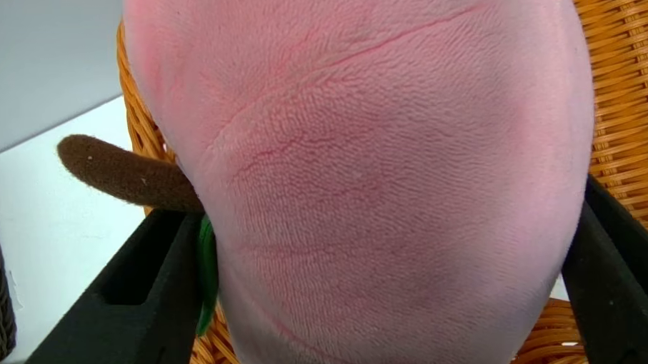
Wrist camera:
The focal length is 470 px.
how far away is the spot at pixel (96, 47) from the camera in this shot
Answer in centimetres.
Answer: about 26 cm
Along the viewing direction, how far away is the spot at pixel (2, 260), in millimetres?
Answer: about 365 mm
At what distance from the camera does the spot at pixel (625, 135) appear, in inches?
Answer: about 8 in
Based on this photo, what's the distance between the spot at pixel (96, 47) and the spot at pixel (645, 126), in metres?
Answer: about 0.28 m
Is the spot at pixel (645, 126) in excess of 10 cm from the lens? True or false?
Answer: true
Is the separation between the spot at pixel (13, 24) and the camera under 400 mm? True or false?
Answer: true
